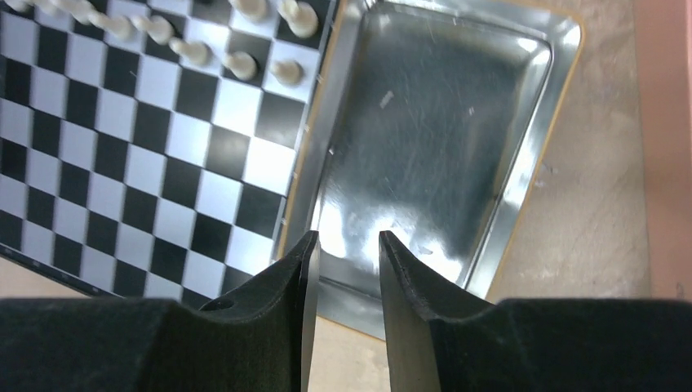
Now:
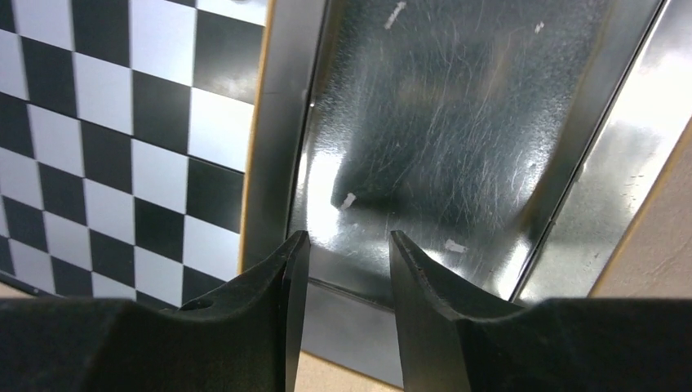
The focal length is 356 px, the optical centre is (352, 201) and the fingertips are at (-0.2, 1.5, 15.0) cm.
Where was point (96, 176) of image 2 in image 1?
[169, 196]
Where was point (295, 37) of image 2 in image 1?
[327, 110]
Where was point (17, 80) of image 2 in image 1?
[126, 129]
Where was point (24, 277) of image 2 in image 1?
[87, 277]
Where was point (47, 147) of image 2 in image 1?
[136, 174]
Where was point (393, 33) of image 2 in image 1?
[385, 110]
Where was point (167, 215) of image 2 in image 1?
[219, 226]
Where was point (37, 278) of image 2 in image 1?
[99, 278]
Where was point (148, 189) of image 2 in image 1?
[208, 206]
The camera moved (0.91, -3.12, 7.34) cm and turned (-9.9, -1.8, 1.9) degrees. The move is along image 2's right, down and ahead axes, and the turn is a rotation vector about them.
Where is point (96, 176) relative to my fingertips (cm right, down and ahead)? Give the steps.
In image 1: (169, 196)
Lens distortion: small
Corrected for the turn = (169, 196) rotated by (9.9, 1.8, -1.9) degrees = (179, 140)
Parallax in x = 179 - 96 = 83 px
Pixels from centre = 179 - 352 = -173 px
Depth = (focal length × move right - pixels from centre × move ahead) / parallax = (356 × 0.91 - (-173) × 7.34) / 83 = (323.96 - (-1269.82)) / 83 = 1593.78 / 83 = 19.2 cm
Right of the camera ≈ -14.0 cm
Down from the camera ≈ -1.4 cm
From the fingertips = (right, down, depth) - fingertips = (-14.0, -1.4, 19.2) - (-0.2, 1.5, 15.0) = (-13.8, -2.9, 4.2) cm
Between the fingers? no
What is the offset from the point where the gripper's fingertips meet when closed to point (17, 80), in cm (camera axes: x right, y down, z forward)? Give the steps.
In image 1: (126, 129)
Lens distortion: small
Corrected for the turn = (126, 129) rotated by (9.9, 1.8, -1.9) degrees = (127, 72)
Parallax in x = 127 - 17 = 110 px
Pixels from centre = 127 - 352 = -225 px
Depth = (focal length × move right - pixels from centre × move ahead) / parallax = (356 × 0.91 - (-225) × 7.34) / 110 = (323.96 - (-1651.5)) / 110 = 1975.46 / 110 = 18.0 cm
Right of the camera ≈ -17.2 cm
Down from the camera ≈ -6.2 cm
From the fingertips = (right, down, depth) - fingertips = (-17.2, -6.2, 18.0) - (-0.2, 1.5, 15.0) = (-17.0, -7.7, 3.0) cm
Between the fingers? no
